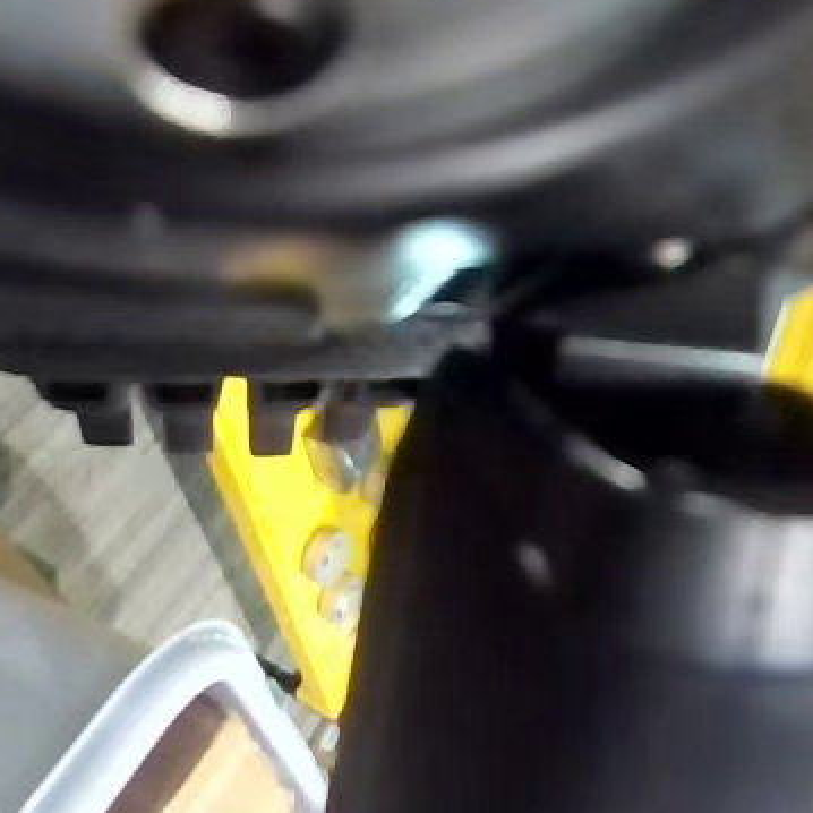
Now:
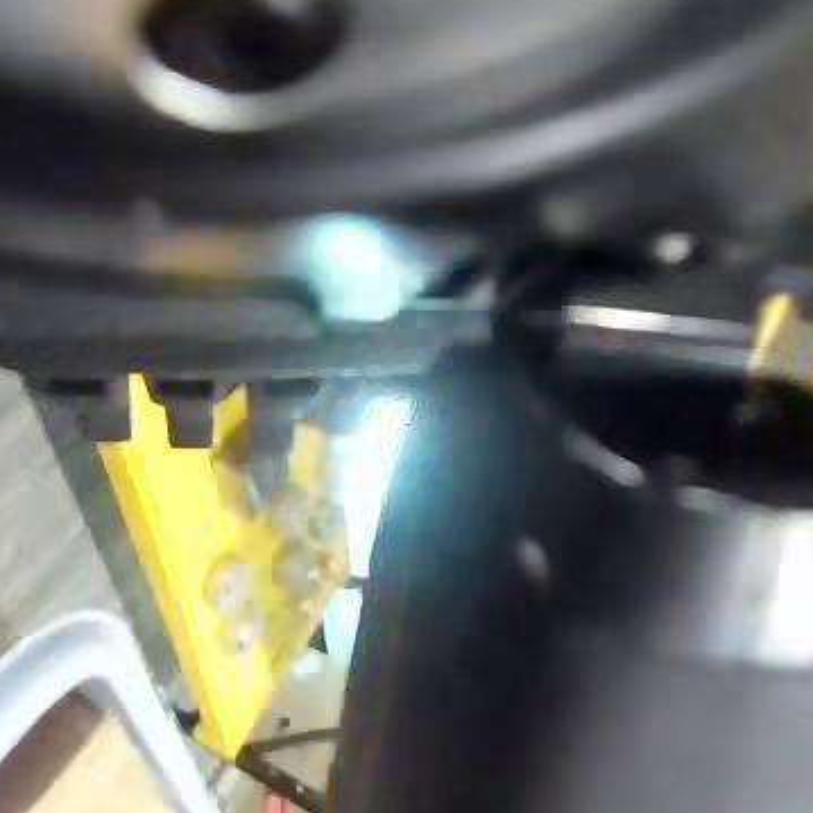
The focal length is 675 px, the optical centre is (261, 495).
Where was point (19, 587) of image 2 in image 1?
[128, 560]
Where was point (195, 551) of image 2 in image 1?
[292, 527]
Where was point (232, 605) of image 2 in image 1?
[329, 576]
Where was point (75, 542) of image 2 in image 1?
[176, 516]
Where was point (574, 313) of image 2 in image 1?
moved
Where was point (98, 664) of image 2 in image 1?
[221, 670]
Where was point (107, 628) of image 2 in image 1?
[226, 634]
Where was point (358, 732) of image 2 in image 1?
on the gripper
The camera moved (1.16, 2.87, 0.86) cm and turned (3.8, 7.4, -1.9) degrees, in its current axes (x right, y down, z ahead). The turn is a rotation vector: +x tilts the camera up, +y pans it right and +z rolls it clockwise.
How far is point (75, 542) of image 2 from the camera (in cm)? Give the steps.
Same point in image 1: (176, 516)
Lens distortion: small
Corrected for the turn = (176, 516) rotated by (-3.8, -7.4, 1.9) degrees = (83, 558)
Parallax in y = 558 − 542 = 16 px
Pixels from centre = 558 − 495 = 63 px
Depth = (focal length × move down − pixels from centre × move ahead) ÷ parallax = (675 × 2.87 − 63 × 0.86) ÷ 16 = (1937.25 − 54.18) ÷ 16 = 1883.07 ÷ 16 = 117.7 cm
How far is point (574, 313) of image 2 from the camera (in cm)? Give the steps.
Same point in image 1: it moved, so can't triangulate
Depth by eye ≈ 5.2 cm
